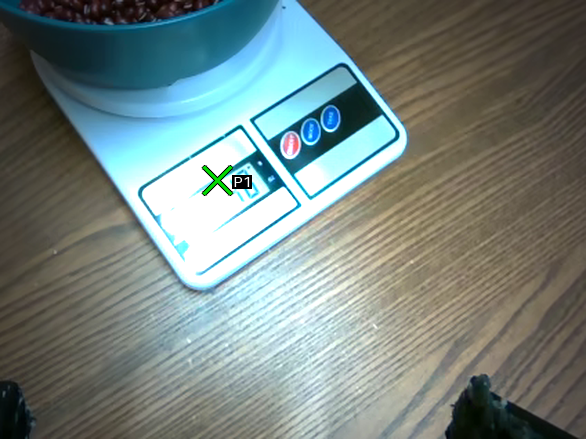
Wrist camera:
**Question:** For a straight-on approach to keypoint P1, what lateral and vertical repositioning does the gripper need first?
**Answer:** 1.6 cm left and 0.0 cm up should do it.

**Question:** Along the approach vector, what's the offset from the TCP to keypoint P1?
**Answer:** 16.0 cm in the pointing direction.

